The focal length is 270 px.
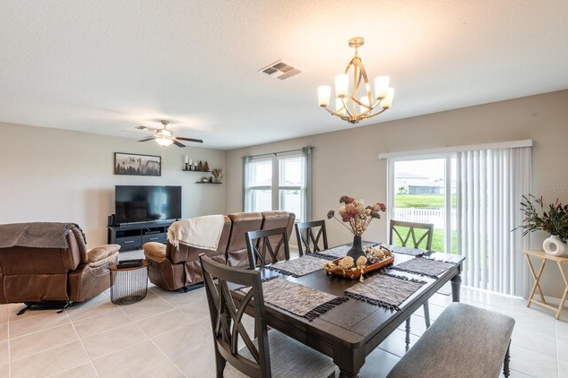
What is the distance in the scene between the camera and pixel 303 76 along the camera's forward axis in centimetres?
275

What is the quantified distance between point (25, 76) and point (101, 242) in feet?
13.0

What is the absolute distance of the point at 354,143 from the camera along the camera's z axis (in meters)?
4.97

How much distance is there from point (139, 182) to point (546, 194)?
7.21 metres

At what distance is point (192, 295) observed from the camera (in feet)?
11.2

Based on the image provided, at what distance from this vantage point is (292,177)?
6.19 metres

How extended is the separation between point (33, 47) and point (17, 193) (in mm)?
3940

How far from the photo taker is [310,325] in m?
1.22

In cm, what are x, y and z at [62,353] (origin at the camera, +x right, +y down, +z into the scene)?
(-184, 136, 221)

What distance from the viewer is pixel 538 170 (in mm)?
3198

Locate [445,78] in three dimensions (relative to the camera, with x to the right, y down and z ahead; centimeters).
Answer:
(169, -115, 278)

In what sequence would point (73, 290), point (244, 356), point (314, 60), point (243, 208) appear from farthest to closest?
point (243, 208) → point (73, 290) → point (314, 60) → point (244, 356)

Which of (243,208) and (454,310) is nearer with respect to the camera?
(454,310)

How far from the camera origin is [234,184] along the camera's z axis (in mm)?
7691

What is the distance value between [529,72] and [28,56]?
469 centimetres

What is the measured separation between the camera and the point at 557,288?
10.2ft

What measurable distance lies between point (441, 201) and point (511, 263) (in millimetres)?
1109

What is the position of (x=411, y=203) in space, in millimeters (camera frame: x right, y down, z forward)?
(2045, 237, 4270)

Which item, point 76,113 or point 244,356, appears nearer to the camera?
point 244,356

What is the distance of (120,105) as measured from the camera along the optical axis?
12.1ft

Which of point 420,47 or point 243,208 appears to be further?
point 243,208

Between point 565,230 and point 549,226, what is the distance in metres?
0.13

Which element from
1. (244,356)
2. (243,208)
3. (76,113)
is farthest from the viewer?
(243,208)
